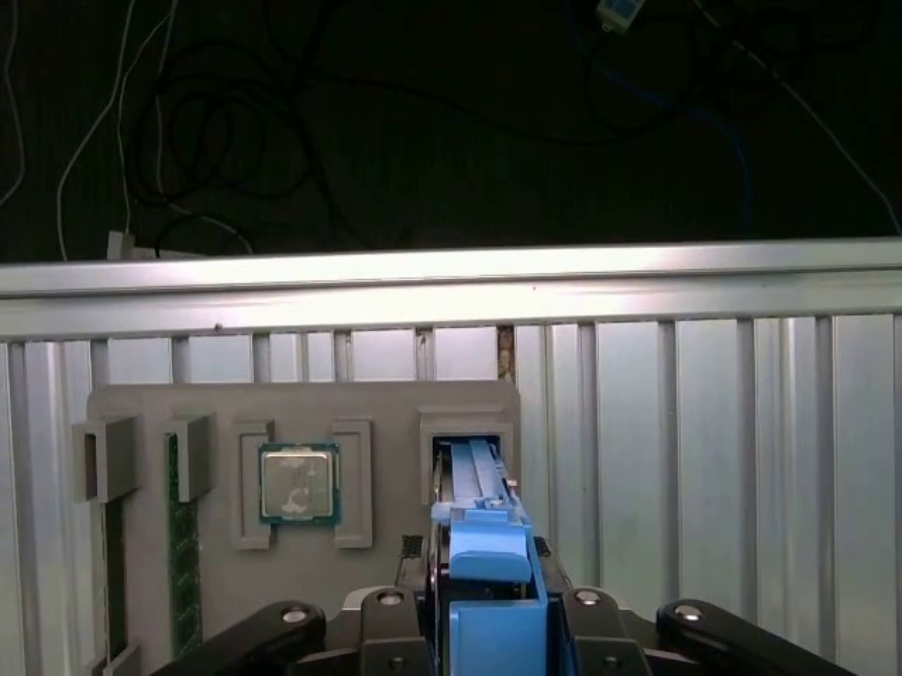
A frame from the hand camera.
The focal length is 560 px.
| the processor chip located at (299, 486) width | 1.3 inches |
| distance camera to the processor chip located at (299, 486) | 9.9 inches |
